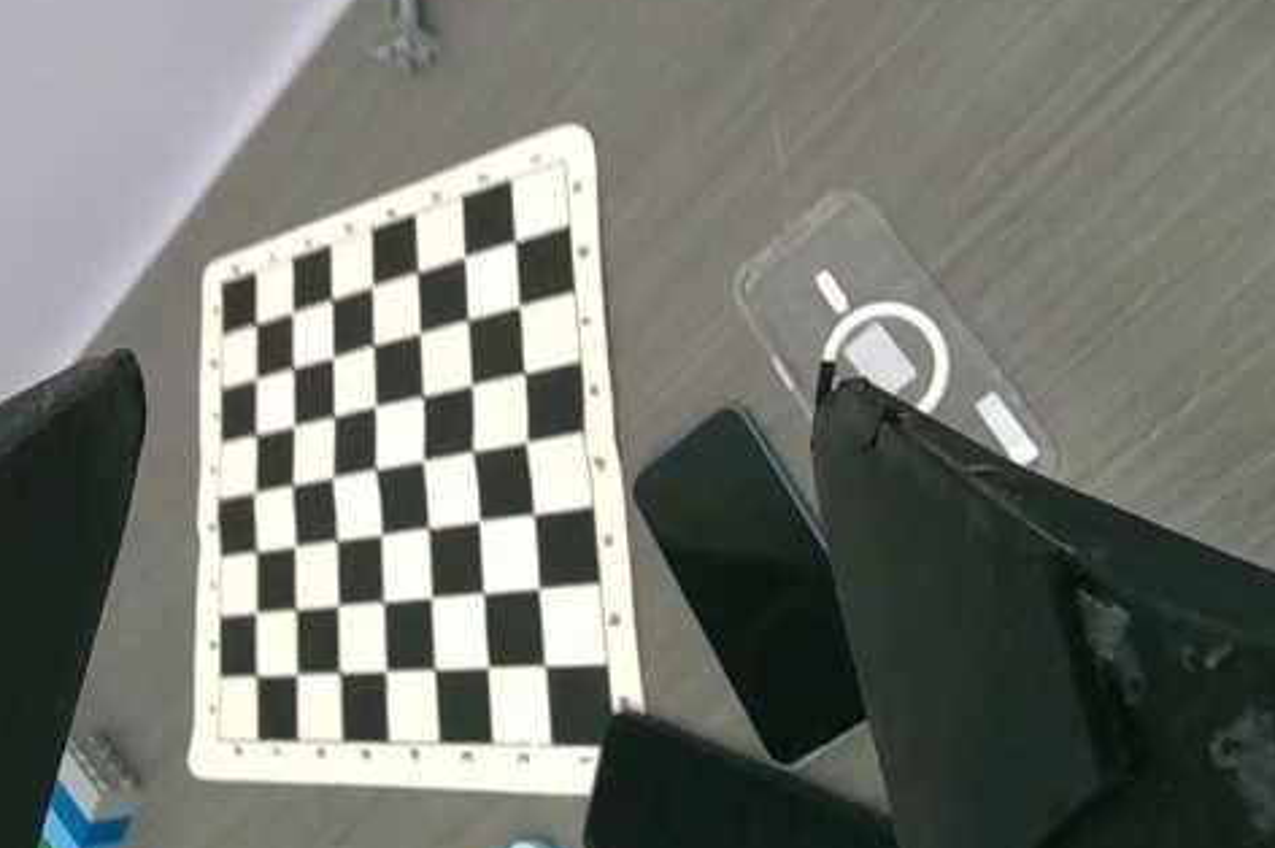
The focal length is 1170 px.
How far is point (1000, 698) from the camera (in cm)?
9.5
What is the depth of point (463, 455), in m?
0.639
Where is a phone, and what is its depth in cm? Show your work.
Location: (719, 503)
Endpoints: (684, 438), (842, 736)
Size in the image = sqrt((842 - 684)^2 + (736 - 438)^2) = 337 px
True size ≈ 14.2 cm
Depth = focal length * true size / size in the image = 1170 * 14.2 / 337 = 49.3 cm
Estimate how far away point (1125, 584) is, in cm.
8.0
